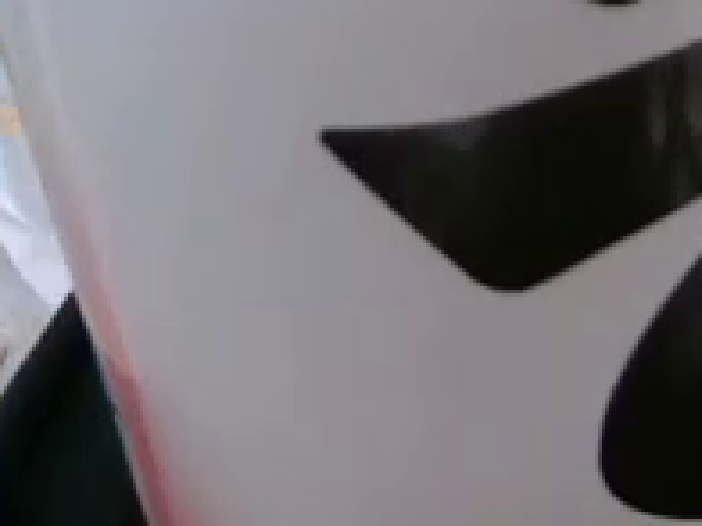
Q: Estimate, in the real 3D scene, the distance from the spot at pixel [288, 402] to the bottle @ [513, 87]. Round it.
A: 2 cm
Q: Estimate, in the real 3D scene, the distance from the spot at pixel [603, 506] to the spot at pixel [359, 91]. Round it.
A: 3 cm
Q: Estimate, in the real 3D scene, the distance from the spot at pixel [546, 373] to the spot at pixel [259, 477]. Round it.
A: 2 cm
Q: Looking at this photo, what's the depth of the spot at pixel [406, 441]? Round it.
A: 6 cm
Q: distance camera the bottle @ [513, 87]
Round it.
A: 5 cm
Q: Quick one: depth of the spot at pixel [259, 477]? Round it.
A: 7 cm
